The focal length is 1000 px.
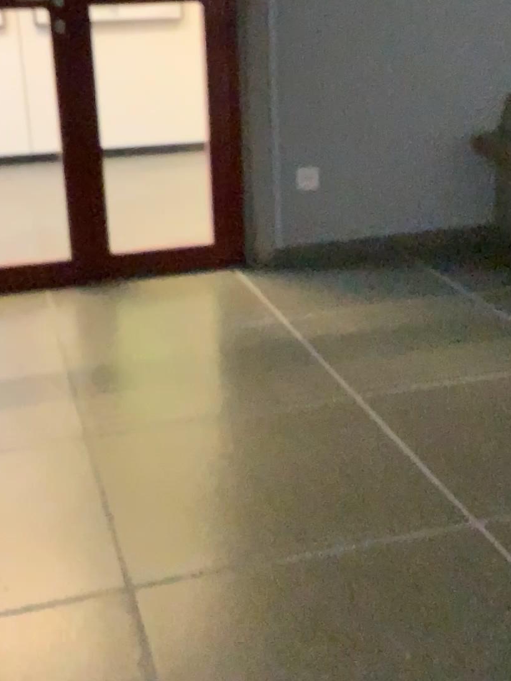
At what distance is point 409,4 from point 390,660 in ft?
9.11

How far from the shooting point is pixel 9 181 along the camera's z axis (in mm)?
3726

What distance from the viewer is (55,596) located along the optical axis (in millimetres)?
1898

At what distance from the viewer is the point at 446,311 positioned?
3340 mm

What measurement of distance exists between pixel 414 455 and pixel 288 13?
1993mm

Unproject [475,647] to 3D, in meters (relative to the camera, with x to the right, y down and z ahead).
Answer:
(0.37, 0.52, 1.74)

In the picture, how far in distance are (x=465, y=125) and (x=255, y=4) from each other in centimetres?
100

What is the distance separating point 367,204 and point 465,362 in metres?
1.26

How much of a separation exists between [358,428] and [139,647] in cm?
94

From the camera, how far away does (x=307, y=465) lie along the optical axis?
2.35 metres

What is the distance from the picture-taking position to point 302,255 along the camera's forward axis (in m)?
3.95

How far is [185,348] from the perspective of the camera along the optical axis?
3.06 metres

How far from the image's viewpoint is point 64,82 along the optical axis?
11.7ft

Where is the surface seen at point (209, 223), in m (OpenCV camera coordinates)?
(-0.18, -0.46, 3.94)

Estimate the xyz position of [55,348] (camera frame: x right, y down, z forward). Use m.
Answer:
(-0.61, 0.02, 3.09)

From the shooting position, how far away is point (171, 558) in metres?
2.00

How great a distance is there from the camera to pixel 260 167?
385cm
